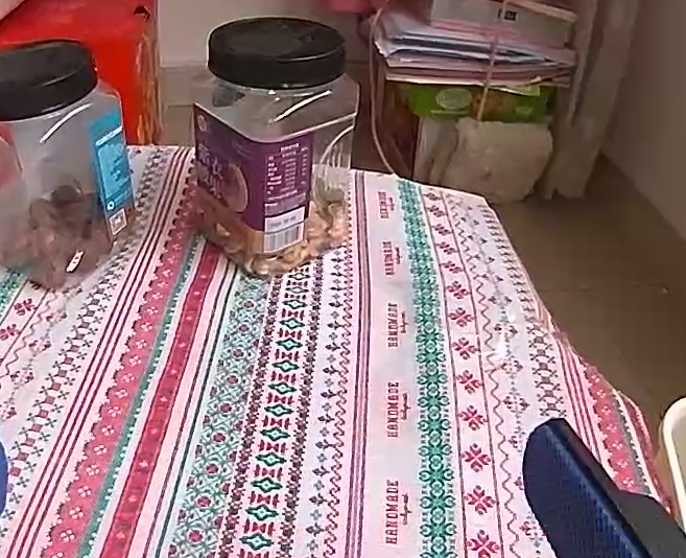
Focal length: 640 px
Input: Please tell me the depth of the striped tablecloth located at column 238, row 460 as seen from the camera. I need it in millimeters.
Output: 346mm
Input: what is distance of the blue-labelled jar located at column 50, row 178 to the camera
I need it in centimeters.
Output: 39.1cm
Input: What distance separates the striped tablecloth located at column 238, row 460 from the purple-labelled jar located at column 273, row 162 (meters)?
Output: 0.188m
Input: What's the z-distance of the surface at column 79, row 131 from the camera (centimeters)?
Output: 38.9cm
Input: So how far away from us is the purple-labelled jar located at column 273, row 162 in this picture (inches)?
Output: 16.1in
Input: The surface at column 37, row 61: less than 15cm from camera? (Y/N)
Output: N
